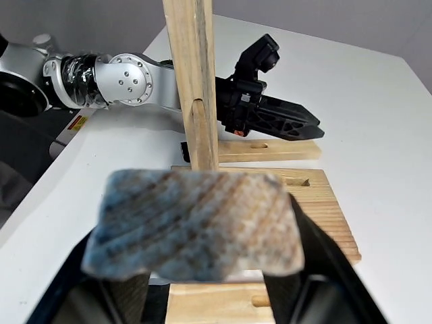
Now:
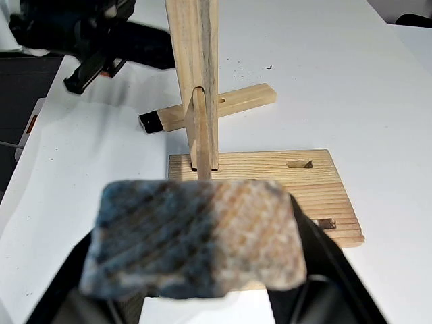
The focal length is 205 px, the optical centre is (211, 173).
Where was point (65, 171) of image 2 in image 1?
[96, 180]
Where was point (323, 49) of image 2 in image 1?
[375, 117]
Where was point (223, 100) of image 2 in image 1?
[265, 146]
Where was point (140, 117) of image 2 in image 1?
[181, 144]
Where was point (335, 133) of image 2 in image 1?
[379, 208]
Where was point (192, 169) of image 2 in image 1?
hidden
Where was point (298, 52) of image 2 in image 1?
[348, 114]
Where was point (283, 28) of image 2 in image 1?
[335, 88]
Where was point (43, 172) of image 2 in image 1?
[76, 175]
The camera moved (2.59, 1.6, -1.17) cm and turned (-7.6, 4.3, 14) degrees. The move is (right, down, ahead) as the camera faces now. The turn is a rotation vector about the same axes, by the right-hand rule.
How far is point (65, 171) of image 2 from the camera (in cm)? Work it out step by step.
Match in image 1: (96, 180)
Lens distortion: small
With the camera's turn undone = (96, 180) rotated by (7.6, -4.3, -14) degrees = (78, 183)
Shift in x = 78 − 65 = 13 px
Pixels from centre = 78 − 211 = -133 px
Depth = (focal length × move right − pixels from centre × move ahead) ÷ shift = (205 × 2.59 − (-133) × (-1.17)) ÷ 13 = (530.95 − 155.61) ÷ 13 = 375.34 ÷ 13 = 28.9 cm
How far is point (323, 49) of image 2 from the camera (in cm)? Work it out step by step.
Match in image 1: (375, 117)
Lens distortion: small
With the camera's turn undone = (375, 117) rotated by (7.6, -4.3, -14) degrees = (338, 53)
Shift in x = 338 − 323 = 15 px
Pixels from centre = 338 − 211 = 127 px
Depth = (focal length × move right − pixels from centre × move ahead) ÷ shift = (205 × 2.59 − 127 × (-1.17)) ÷ 15 = (530.95 − (-148.59)) ÷ 15 = 679.54 ÷ 15 = 45.3 cm
